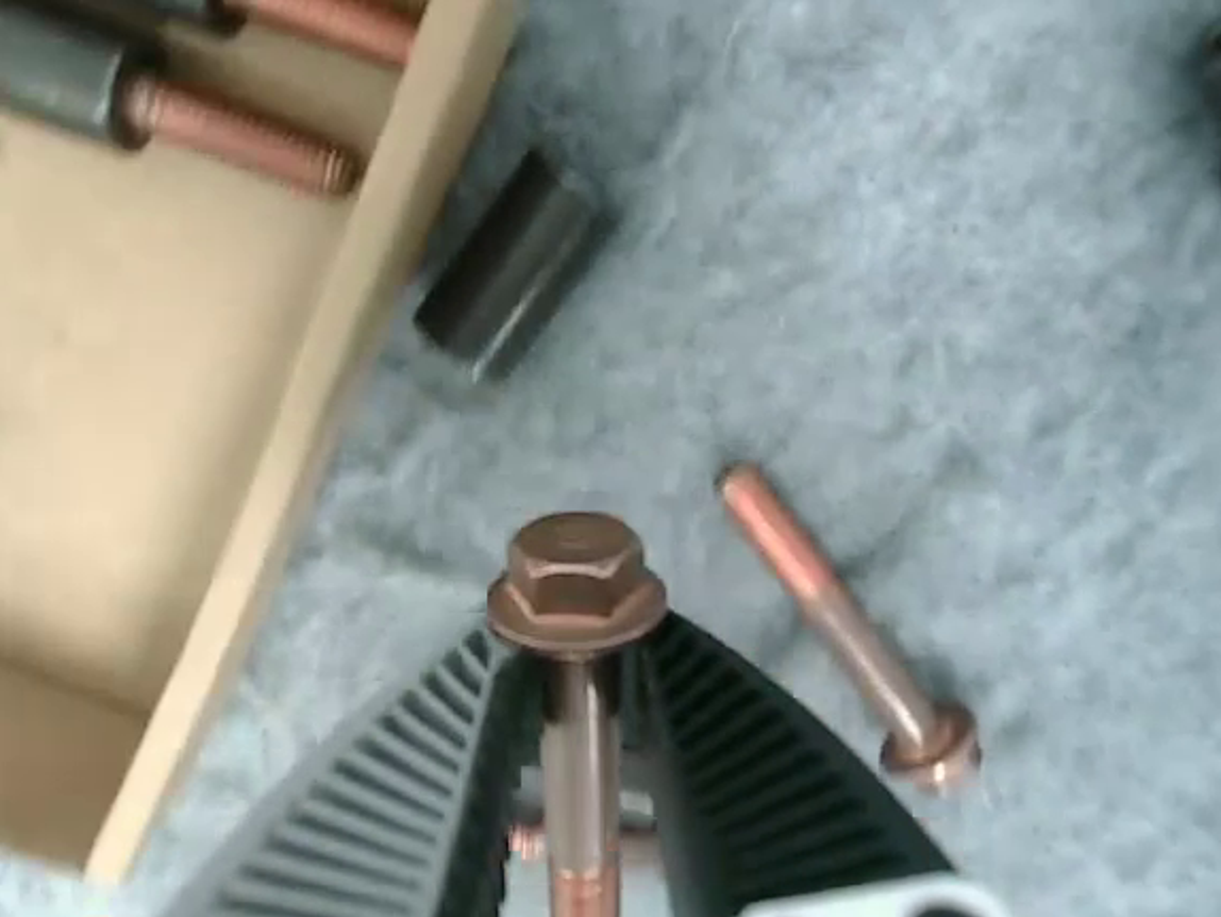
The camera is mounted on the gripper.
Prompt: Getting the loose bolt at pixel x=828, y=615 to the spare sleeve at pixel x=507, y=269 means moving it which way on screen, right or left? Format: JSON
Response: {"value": "left"}

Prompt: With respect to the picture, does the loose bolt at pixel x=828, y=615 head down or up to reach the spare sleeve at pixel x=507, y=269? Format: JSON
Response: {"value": "up"}

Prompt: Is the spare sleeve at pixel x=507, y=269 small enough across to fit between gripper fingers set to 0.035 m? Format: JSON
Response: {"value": true}

